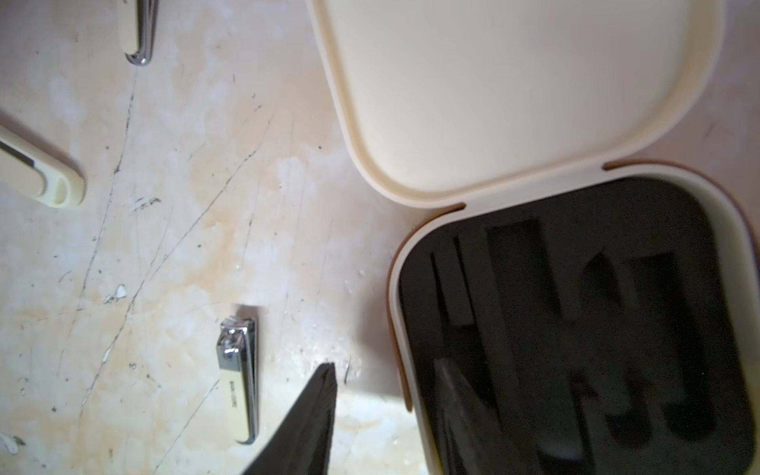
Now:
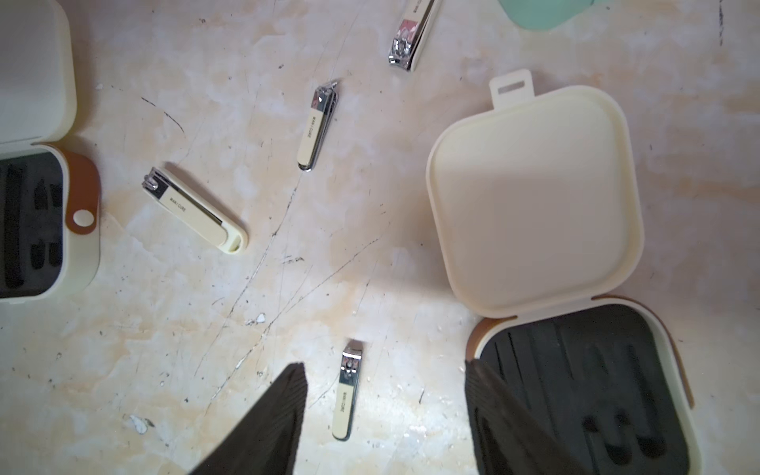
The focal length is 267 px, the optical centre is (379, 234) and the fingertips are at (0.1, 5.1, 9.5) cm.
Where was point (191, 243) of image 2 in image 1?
[17, 203]
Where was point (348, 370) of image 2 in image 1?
[226, 350]
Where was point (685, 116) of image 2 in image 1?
out of view
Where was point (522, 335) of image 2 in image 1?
[478, 239]
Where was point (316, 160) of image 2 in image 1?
[152, 44]
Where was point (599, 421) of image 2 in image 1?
[597, 379]
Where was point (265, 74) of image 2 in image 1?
out of view
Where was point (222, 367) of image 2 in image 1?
[86, 363]
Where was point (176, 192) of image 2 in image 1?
out of view
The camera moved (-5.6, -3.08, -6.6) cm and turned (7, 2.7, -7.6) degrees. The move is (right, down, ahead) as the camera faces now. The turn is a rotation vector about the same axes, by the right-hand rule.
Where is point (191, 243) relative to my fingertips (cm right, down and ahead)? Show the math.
Same point in image 1: (17, 203)
Lens distortion: small
Corrected for the turn = (17, 203) rotated by (-7, -2.7, 7.6) degrees = (-8, 184)
Disparity in x = -8 - 191 = -199 px
Pixels from centre = -8 - 379 = -387 px
Depth = (focal length × move right - pixels from centre × move ahead) / disparity = (267 × (-5.6) - (-387) × (-6.6)) / (-199) = (-1495.2 - 2554.2) / (-199) = -4049.4 / (-199) = 20.3 cm
Right of the camera = (x - centre x) × depth / focal length = (191 - 379) × 20.3 / 267 = -14.3 cm
Down from the camera = (y - centre y) × depth / focal length = (243 - 234) × 20.3 / 267 = 0.7 cm
Offset = (right, down, depth) - fingertips = (-14.3, 0.7, 20.3) - (0.1, 5.1, 9.5) = (-14.4, -4.4, 10.8) cm
Is that point where the fingertips would close? no
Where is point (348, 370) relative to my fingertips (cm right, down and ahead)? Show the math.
Same point in image 1: (226, 350)
Lens distortion: small
Corrected for the turn = (226, 350) rotated by (-7, -2.7, 7.6) degrees = (181, 371)
Disparity in x = 181 - 348 = -167 px
Pixels from centre = 181 - 379 = -198 px
Depth = (focal length × move right - pixels from centre × move ahead) / disparity = (267 × (-5.6) - (-198) × (-6.6)) / (-167) = (-1495.2 - 1306.8) / (-167) = -2802 / (-167) = 16.8 cm
Right of the camera ≈ -2.0 cm
Down from the camera ≈ 8.0 cm
Offset = (right, down, depth) - fingertips = (-2.0, 8.0, 16.8) - (0.1, 5.1, 9.5) = (-2.1, 2.9, 7.3) cm
Is that point where the fingertips would close? no
